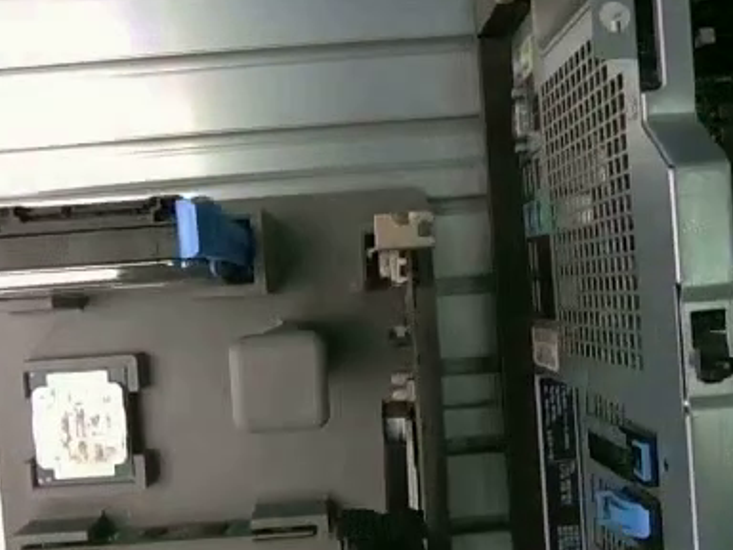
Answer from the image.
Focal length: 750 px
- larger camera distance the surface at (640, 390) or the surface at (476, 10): the surface at (476, 10)
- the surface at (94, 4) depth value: 37 centimetres
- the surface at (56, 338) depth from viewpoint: 36 centimetres
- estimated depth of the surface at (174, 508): 36 centimetres
